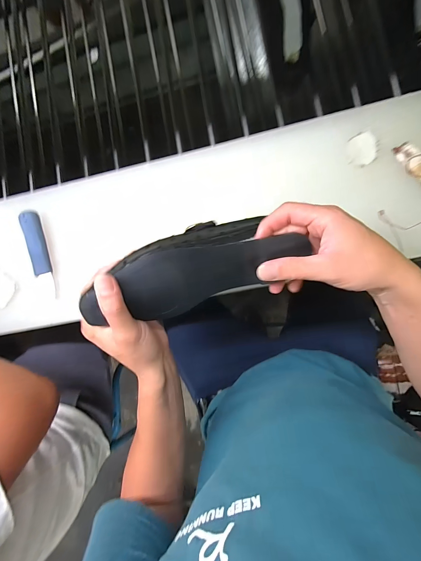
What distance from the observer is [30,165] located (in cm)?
54.3

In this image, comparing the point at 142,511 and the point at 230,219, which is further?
the point at 230,219

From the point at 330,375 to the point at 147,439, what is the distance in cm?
26.9

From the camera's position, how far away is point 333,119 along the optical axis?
40.0 centimetres

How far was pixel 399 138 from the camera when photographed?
37.7cm

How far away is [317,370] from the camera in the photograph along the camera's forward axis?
0.393 metres

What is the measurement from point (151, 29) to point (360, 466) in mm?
1040

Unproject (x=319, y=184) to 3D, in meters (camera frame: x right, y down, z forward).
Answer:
(0.167, -0.148, 0.406)

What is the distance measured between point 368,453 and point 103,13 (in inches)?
46.07

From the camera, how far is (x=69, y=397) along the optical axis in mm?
560

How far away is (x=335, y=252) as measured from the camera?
0.260m

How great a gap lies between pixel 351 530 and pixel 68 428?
1.807ft

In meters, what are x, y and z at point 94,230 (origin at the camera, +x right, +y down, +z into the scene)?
(-0.216, -0.093, 0.493)

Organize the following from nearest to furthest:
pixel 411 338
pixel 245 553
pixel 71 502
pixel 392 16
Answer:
pixel 245 553
pixel 411 338
pixel 392 16
pixel 71 502

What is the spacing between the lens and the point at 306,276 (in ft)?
0.875

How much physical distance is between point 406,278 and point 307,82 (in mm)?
406

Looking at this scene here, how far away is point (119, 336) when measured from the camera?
28.3 centimetres

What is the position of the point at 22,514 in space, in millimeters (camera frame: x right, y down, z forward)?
(-290, 362, 409)

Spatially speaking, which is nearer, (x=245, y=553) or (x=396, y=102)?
(x=245, y=553)

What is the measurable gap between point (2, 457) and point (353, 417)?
41.7 centimetres

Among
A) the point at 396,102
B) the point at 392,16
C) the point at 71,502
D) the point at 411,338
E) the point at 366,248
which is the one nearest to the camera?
the point at 366,248

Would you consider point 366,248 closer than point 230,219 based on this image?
Yes

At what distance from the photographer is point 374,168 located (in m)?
0.384
